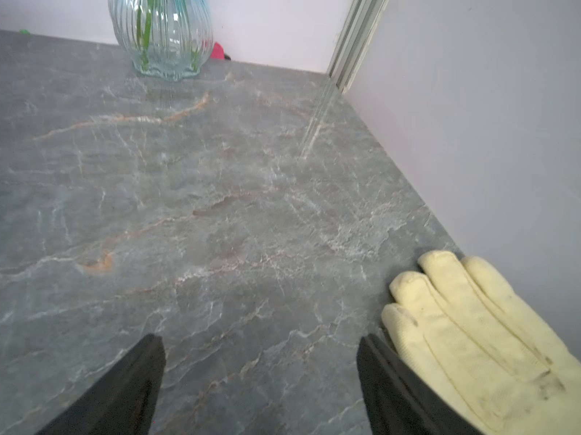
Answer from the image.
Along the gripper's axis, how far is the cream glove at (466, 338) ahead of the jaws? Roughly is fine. 0.06 meters
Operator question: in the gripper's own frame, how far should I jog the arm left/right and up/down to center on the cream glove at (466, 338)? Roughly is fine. Right 0.15 meters; down 0.06 meters
